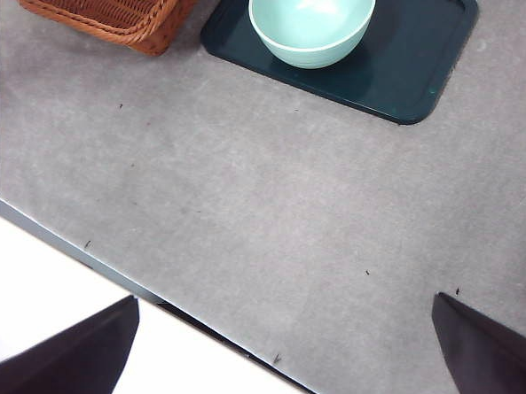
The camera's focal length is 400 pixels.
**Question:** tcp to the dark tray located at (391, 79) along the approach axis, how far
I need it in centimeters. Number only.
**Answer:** 31.9

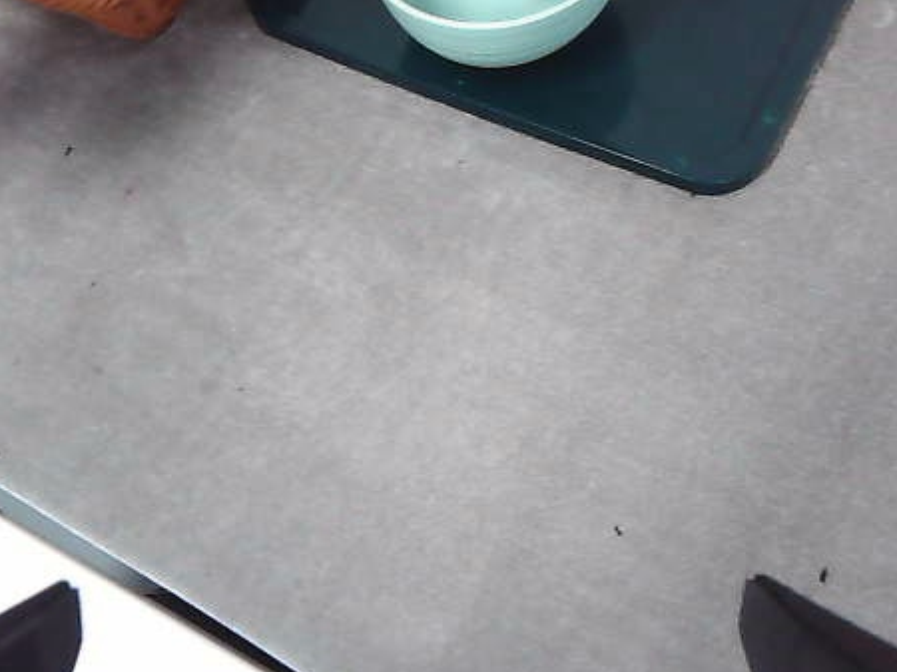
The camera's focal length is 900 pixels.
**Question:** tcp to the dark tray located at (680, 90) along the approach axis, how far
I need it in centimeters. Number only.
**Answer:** 31.5

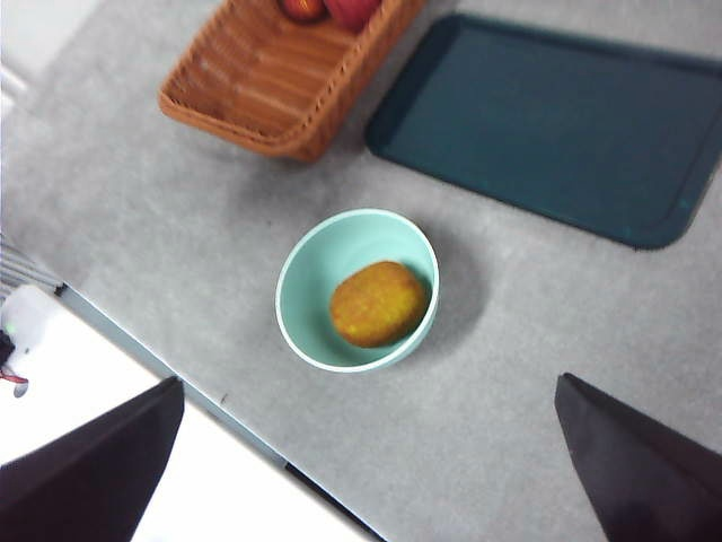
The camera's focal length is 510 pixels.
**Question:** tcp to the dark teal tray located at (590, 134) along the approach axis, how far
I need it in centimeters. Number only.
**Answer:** 29.7

